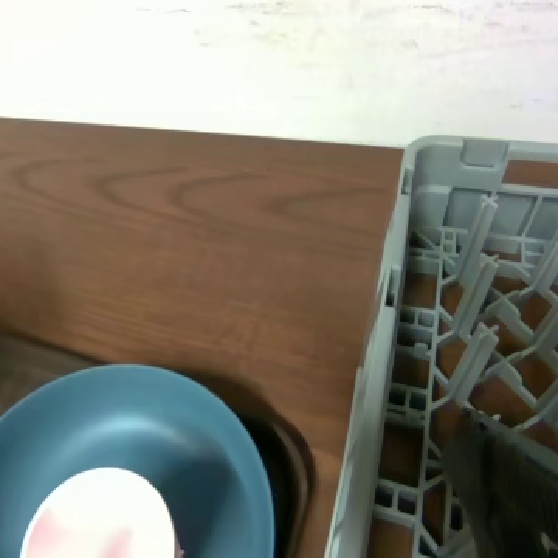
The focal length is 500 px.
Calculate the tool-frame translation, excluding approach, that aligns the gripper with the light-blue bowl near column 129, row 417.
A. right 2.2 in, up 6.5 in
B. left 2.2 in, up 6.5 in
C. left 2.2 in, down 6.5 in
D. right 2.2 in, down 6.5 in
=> C
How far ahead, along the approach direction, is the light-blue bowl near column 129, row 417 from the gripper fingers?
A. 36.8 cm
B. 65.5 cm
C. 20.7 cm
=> C
